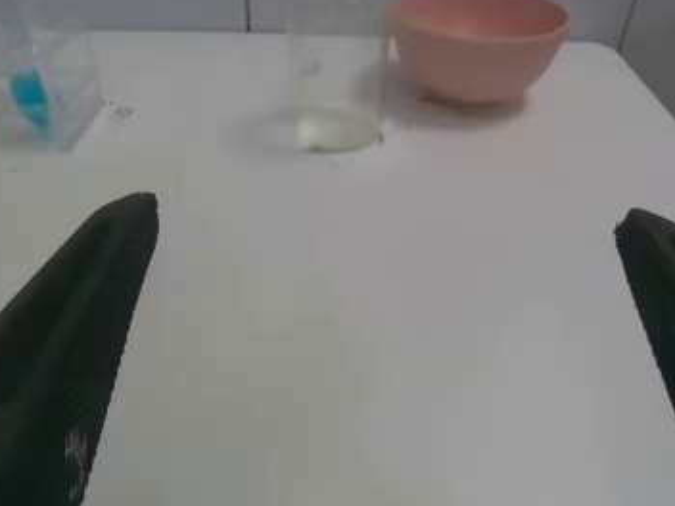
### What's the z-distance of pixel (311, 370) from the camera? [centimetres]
Roughly 31 centimetres

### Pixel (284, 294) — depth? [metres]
Roughly 0.35 metres

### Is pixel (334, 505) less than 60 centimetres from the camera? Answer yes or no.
Yes

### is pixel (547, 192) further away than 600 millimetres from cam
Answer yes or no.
No

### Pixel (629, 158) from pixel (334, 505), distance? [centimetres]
Roughly 36 centimetres

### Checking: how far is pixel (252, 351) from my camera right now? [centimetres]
Roughly 32 centimetres

